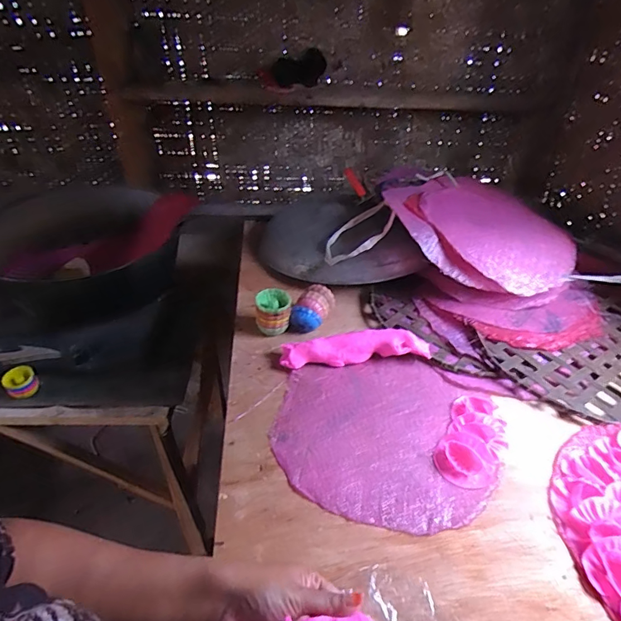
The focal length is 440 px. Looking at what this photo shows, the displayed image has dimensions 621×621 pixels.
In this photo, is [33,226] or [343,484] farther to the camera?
[33,226]

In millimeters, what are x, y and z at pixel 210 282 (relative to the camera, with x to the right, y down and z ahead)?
(-318, -90, 1386)

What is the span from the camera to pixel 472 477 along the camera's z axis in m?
0.57

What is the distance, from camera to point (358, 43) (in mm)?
1273

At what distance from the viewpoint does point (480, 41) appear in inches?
49.81

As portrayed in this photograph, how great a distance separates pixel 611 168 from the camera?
43.22 inches

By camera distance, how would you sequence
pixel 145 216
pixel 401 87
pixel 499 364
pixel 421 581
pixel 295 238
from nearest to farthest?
pixel 421 581
pixel 499 364
pixel 295 238
pixel 145 216
pixel 401 87

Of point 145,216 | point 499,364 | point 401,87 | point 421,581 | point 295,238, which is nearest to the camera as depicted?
point 421,581

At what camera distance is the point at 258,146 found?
144.1 centimetres

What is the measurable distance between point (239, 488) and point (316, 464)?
10.5 centimetres

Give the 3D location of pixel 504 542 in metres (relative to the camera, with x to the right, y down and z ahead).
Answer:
(0.230, 0.275, 0.518)

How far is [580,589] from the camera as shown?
481 millimetres

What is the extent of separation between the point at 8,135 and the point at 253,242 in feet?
2.98

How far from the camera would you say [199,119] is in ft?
4.50

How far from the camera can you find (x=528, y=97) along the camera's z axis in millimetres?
1325

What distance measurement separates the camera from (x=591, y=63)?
3.841 ft

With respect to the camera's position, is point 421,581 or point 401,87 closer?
point 421,581

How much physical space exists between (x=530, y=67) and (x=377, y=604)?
4.672 feet

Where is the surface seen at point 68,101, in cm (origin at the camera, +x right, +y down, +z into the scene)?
(-72.7, -62.8, 130.8)

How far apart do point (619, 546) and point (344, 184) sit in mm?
1245

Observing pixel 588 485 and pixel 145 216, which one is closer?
pixel 588 485

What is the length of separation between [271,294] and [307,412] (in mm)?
242

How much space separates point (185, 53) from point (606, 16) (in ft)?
3.83
